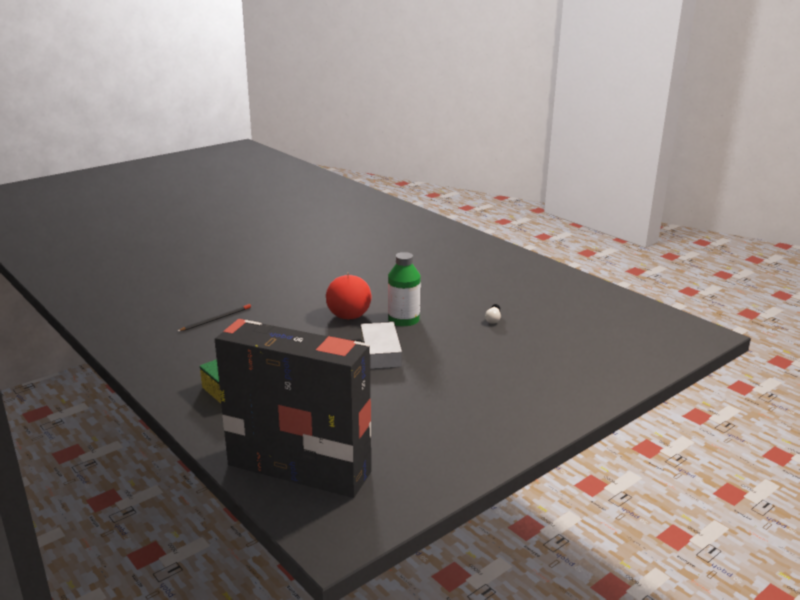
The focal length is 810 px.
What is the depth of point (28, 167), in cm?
219.6
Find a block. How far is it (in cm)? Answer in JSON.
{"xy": [382, 344], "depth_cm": 133.6}
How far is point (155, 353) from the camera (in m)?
1.361
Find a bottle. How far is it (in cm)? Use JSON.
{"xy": [404, 292], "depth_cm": 142.4}
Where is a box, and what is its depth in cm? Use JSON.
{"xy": [296, 405], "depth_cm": 100.3}
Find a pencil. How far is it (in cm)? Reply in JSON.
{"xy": [215, 317], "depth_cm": 146.7}
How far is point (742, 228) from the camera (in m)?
3.489
